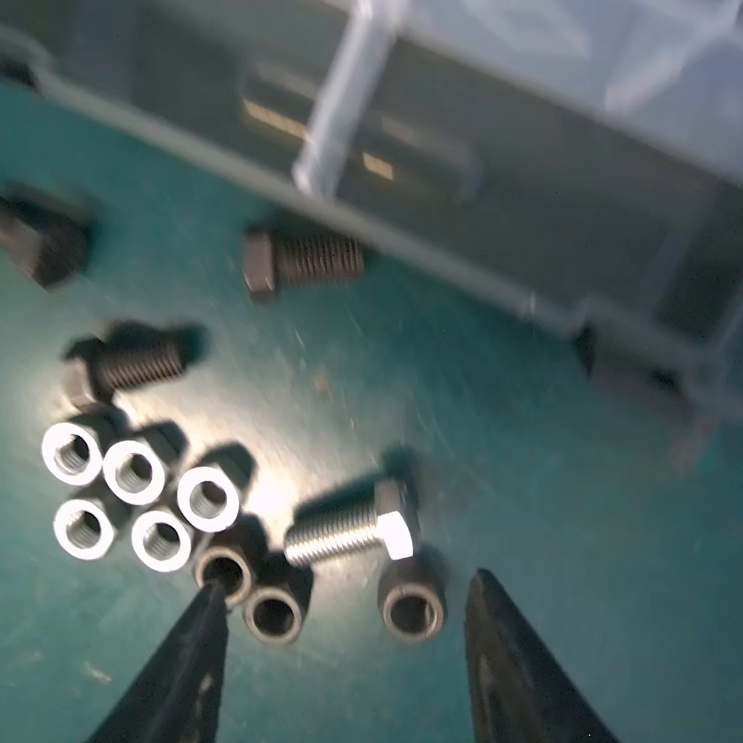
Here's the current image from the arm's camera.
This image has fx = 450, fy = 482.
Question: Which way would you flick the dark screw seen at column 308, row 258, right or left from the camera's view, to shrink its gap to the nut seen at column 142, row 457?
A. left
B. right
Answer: A.

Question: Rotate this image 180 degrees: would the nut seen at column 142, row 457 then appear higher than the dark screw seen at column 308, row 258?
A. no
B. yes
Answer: B.

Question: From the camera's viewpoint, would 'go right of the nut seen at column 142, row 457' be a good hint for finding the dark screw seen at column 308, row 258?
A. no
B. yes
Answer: B.

